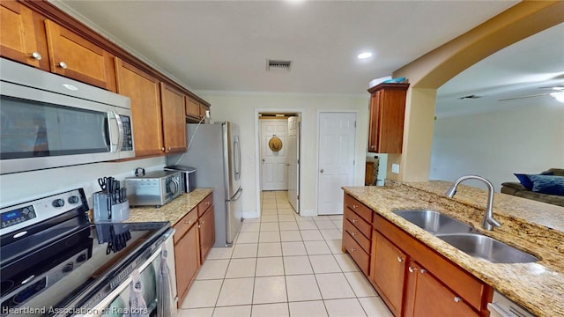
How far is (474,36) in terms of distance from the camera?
5.03 ft

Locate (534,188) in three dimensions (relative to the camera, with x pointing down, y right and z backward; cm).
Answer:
(54, 446, -340)

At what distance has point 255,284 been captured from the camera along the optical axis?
2016 millimetres

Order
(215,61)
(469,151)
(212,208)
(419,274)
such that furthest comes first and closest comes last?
(469,151), (212,208), (215,61), (419,274)

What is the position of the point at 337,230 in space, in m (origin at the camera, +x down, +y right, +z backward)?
(1.21, 0.93, -3.25)

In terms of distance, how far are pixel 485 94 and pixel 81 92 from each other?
18.5 ft

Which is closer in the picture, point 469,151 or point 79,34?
point 79,34

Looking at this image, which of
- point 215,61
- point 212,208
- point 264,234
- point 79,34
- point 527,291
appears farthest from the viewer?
point 264,234

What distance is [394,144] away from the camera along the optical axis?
7.77 ft

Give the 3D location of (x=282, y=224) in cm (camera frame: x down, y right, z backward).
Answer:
(119, 1, -349)

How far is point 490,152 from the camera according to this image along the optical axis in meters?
5.39

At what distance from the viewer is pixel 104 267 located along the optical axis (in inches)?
37.1

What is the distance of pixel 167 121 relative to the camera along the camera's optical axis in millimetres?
2008

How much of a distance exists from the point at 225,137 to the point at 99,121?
1.46 m

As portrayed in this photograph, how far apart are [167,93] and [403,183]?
2865mm

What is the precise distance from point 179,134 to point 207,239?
1332 millimetres

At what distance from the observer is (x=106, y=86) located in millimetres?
1279

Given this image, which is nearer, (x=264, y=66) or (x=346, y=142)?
(x=264, y=66)

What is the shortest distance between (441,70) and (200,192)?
294 centimetres

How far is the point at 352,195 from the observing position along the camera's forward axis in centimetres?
226

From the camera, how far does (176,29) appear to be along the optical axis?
1.52 m

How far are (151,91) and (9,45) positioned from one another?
99 cm
